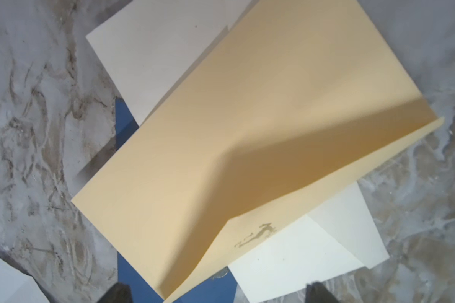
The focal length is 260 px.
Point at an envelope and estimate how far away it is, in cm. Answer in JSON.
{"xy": [300, 105], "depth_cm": 14.7}
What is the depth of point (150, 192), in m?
0.183
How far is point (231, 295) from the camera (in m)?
0.223
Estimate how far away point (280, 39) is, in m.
0.140
